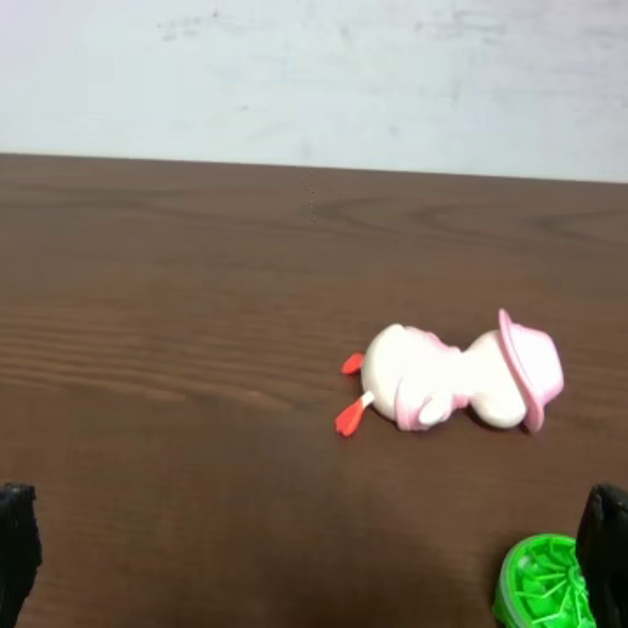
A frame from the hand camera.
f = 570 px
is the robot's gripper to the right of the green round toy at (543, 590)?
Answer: no
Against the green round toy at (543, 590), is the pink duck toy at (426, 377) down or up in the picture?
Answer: up
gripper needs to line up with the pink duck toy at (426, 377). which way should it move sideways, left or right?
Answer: right
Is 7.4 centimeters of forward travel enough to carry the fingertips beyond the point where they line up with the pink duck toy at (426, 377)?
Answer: no
